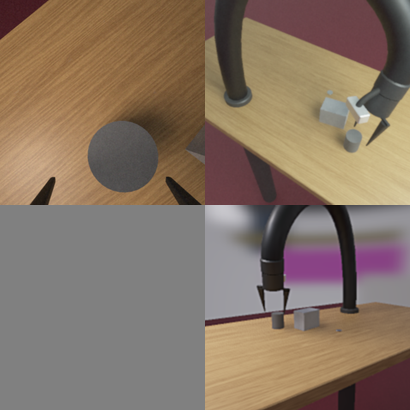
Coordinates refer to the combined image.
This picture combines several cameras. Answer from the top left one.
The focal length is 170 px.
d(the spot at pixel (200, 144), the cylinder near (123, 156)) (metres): 0.07
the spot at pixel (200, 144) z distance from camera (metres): 0.14
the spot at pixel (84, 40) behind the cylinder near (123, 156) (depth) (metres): 0.07
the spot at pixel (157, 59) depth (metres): 0.17
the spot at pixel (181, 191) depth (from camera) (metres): 0.09
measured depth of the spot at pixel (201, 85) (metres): 0.16
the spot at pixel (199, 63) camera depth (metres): 0.16
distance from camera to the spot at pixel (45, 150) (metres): 0.16
